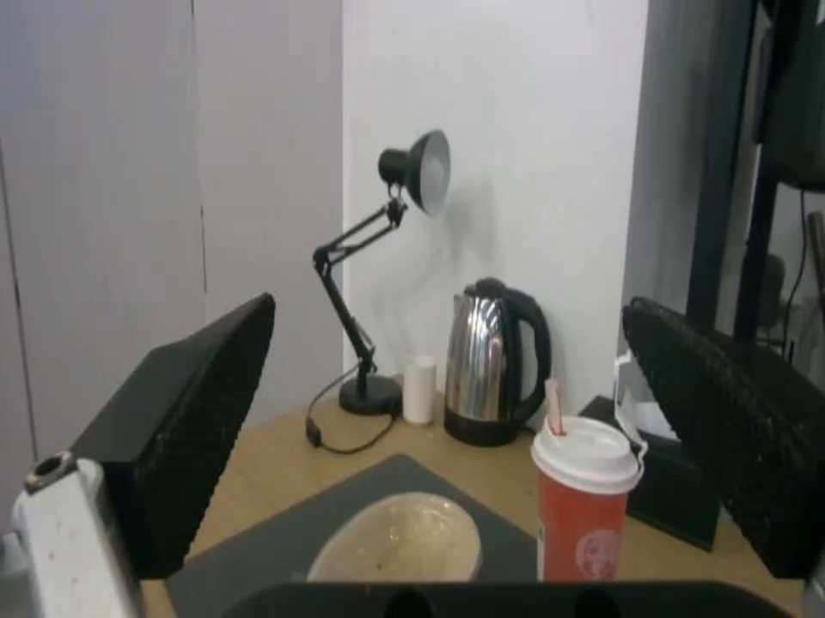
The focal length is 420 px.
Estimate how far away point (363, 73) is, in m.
1.149
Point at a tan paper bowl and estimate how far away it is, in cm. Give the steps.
Position in the image: (408, 537)
Edges: (333, 537), (479, 537)
Apparent span = 479 - 333 = 146 px
Real span ≈ 16.0 cm
Distance = focal length · real span / apparent span = 420 · 16.0 / 146 = 46.0 cm
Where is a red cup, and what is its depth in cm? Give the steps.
Position in the image: (589, 466)
Edges: (538, 499), (626, 498)
Apparent span = √((626 - 538)² + (499 - 498)²) = 88 px
Real span ≈ 7.1 cm
Distance = focal length · real span / apparent span = 420 · 7.1 / 88 = 33.9 cm
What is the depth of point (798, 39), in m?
0.539
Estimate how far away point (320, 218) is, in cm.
123.3
